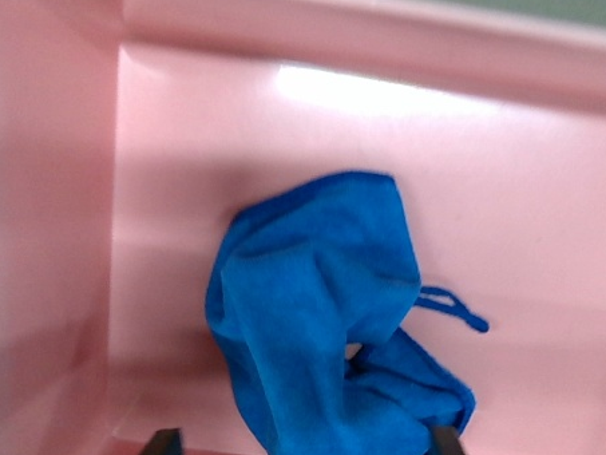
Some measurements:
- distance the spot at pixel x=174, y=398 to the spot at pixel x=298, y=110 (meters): 0.171
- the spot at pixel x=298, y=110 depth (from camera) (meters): 0.254
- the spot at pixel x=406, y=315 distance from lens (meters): 0.251
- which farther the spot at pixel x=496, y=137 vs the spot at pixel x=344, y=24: spot at pixel x=496, y=137
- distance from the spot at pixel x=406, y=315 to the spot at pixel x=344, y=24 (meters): 0.138
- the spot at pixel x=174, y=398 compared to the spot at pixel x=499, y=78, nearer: spot at pixel x=499, y=78
